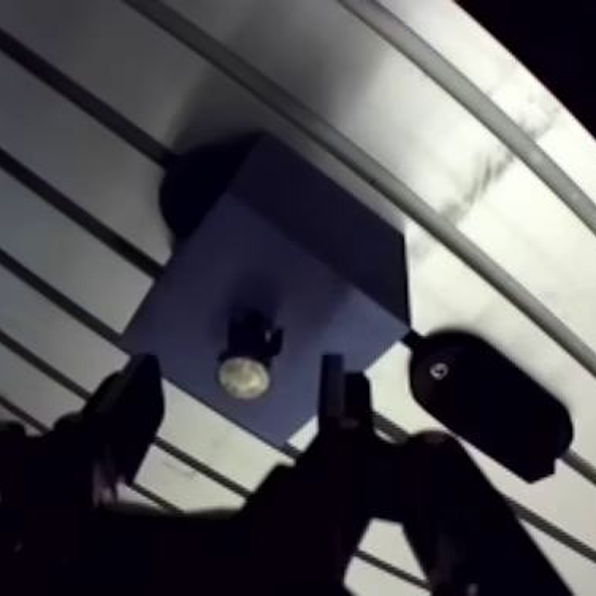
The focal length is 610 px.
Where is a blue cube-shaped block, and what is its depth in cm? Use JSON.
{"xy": [289, 252], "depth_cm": 18.6}
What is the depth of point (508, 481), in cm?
33.6
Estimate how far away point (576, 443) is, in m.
0.317
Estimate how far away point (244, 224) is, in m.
0.182
